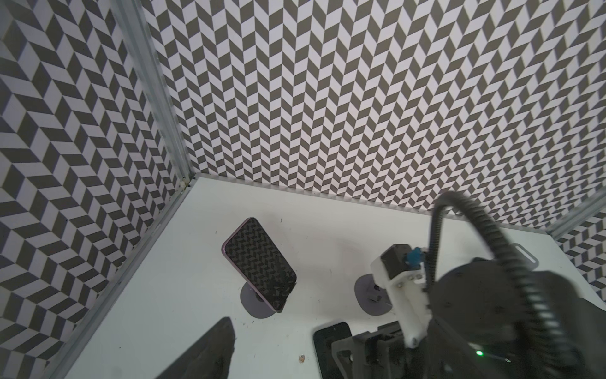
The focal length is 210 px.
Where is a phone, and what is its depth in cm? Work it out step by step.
Pixel: (259, 267)
Edge pixels: (246, 280), (279, 251)
Span in the image = sqrt((279 - 246)^2 + (280 - 251)^2) = 44 px
Physical span: about 7.3 cm
Depth = focal length * physical span / span in the image = 210 * 7.3 / 44 = 34.8 cm
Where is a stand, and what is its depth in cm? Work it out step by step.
Pixel: (257, 305)
Edge pixels: (240, 291), (266, 317)
Span in the image = sqrt((266 - 240)^2 + (317 - 291)^2) = 37 px
Physical span: about 6.9 cm
Depth = focal length * physical span / span in the image = 210 * 6.9 / 37 = 39.2 cm
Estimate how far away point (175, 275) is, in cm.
40.7
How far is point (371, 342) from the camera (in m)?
0.20
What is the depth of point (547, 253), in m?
0.65
